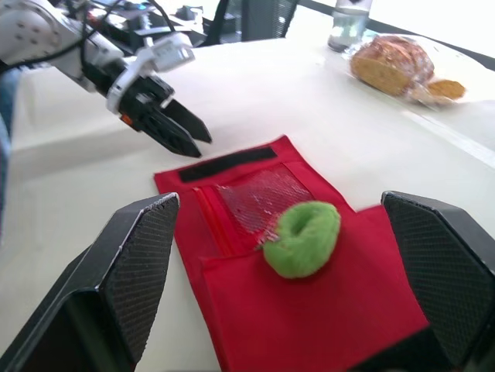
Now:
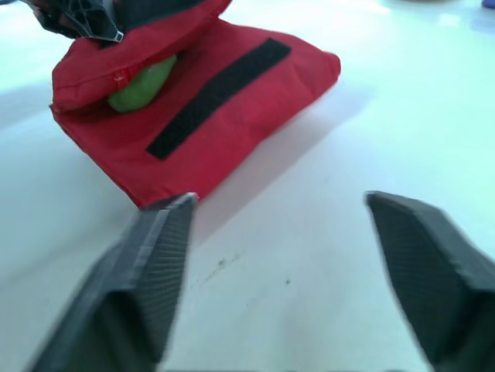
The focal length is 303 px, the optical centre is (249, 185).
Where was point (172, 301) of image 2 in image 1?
on the gripper
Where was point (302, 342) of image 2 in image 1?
out of view
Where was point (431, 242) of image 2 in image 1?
on the gripper
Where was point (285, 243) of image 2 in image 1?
out of view
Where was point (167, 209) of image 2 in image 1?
on the gripper
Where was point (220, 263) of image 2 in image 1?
out of view
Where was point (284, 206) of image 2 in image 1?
out of view
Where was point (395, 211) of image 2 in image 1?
on the gripper
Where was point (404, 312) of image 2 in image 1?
on the gripper
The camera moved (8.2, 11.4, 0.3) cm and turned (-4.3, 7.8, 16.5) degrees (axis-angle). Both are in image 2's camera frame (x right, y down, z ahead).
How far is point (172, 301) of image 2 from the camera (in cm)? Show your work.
Same point in image 1: it moves with the camera, so can't triangulate
Estimated depth ≈ 7.3 cm
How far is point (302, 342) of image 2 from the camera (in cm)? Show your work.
Same point in image 1: out of view, so can't triangulate
Estimated depth ≈ 12.9 cm
